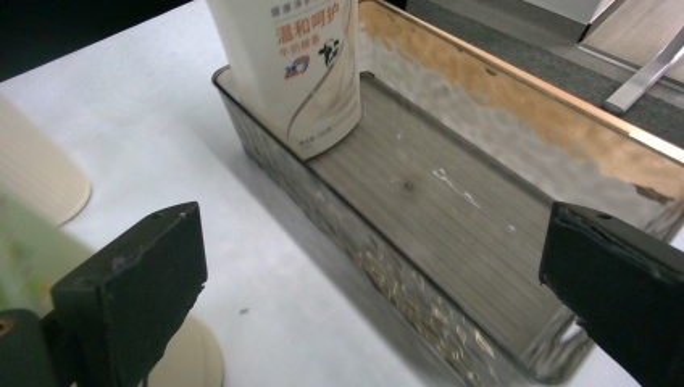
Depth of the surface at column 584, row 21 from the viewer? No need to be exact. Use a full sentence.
By my estimate, the surface at column 584, row 21 is 1363 mm from the camera.
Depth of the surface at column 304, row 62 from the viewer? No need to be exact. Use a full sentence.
By my estimate, the surface at column 304, row 62 is 218 mm from the camera.
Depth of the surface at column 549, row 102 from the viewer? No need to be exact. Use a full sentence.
By my estimate, the surface at column 549, row 102 is 223 mm from the camera.
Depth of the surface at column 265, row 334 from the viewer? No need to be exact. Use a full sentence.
By my estimate, the surface at column 265, row 334 is 220 mm from the camera.
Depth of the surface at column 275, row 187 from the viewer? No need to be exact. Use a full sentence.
By my estimate, the surface at column 275, row 187 is 283 mm from the camera.
